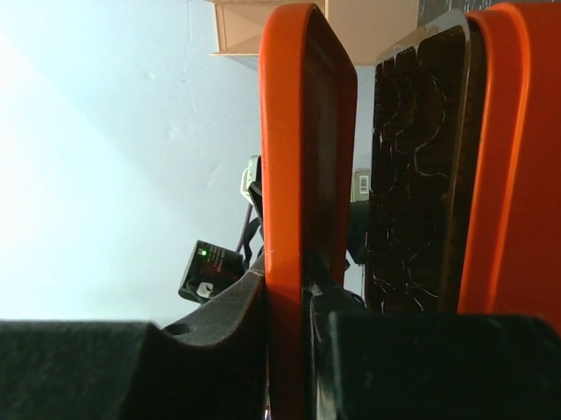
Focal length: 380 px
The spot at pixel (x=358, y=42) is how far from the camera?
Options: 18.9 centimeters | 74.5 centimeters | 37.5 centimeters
37.5 centimeters
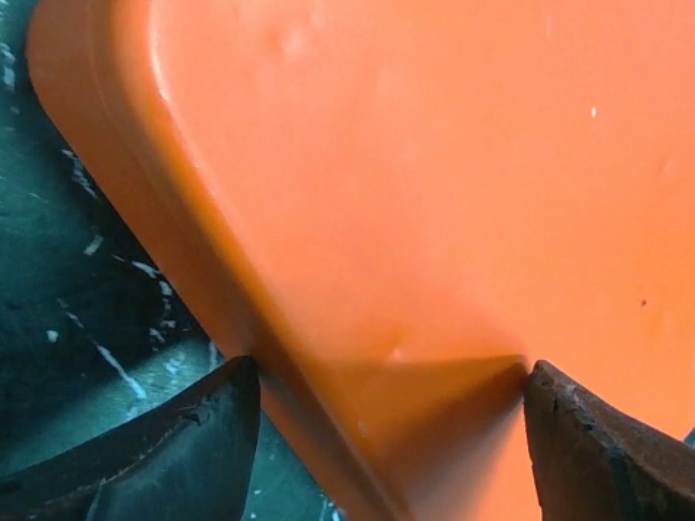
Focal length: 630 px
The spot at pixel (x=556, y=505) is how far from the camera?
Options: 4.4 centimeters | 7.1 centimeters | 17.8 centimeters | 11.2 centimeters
11.2 centimeters
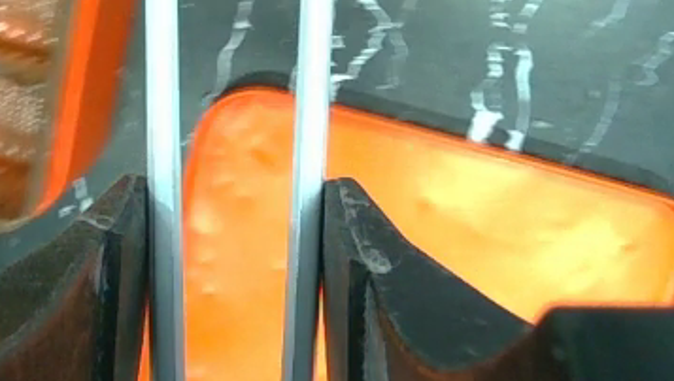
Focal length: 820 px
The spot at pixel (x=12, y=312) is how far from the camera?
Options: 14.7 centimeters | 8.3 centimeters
8.3 centimeters
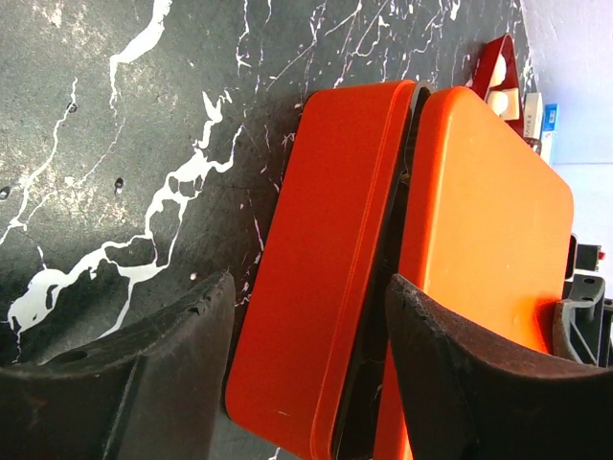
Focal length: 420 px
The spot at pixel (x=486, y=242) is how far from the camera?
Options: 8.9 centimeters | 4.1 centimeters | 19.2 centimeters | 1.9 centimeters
19.2 centimeters
